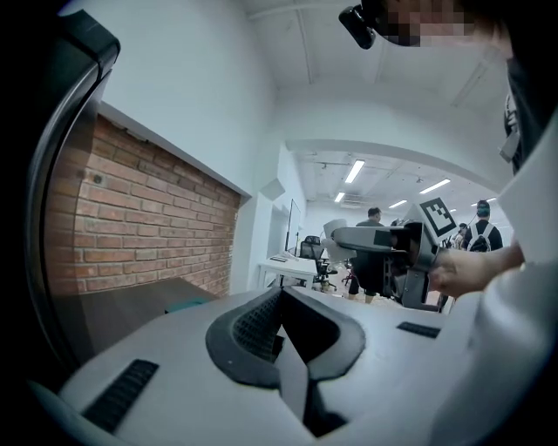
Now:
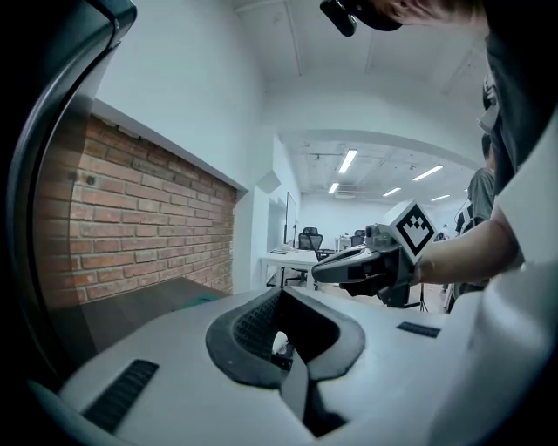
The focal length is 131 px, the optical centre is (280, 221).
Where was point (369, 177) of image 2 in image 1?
[375, 188]
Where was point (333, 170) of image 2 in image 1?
[340, 179]
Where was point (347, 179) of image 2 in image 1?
[353, 189]
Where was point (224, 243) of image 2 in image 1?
[224, 247]
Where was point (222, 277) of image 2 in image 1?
[220, 280]
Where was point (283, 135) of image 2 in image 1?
[290, 143]
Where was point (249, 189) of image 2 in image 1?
[253, 195]
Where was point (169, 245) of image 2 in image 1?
[169, 245]
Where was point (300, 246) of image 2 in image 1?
[301, 255]
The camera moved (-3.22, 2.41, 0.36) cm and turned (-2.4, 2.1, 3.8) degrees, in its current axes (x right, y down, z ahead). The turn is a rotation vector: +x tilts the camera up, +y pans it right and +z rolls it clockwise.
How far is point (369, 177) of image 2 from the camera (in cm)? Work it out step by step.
In image 1: (375, 188)
Lens distortion: too large to triangulate
Depth by eye ≈ 423.1 cm
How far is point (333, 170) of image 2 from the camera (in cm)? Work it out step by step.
In image 1: (340, 179)
Lens distortion: small
Corrected for the turn = (340, 179) rotated by (2.4, -2.1, -3.8) degrees = (332, 170)
Shift in x = 332 − 333 = -1 px, too small to triangulate
Depth by eye ≈ 404.0 cm
